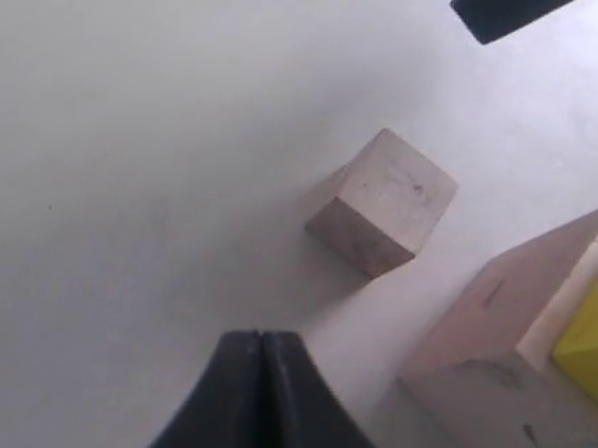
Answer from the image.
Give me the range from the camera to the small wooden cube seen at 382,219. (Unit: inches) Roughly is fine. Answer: 10 inches
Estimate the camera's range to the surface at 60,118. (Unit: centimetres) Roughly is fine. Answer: 27 centimetres
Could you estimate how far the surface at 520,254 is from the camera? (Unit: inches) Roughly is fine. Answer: 11 inches
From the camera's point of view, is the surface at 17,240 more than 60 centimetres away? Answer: no
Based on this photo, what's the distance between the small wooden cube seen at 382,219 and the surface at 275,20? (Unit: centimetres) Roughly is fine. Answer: 12 centimetres
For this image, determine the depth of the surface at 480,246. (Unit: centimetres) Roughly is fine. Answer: 32 centimetres
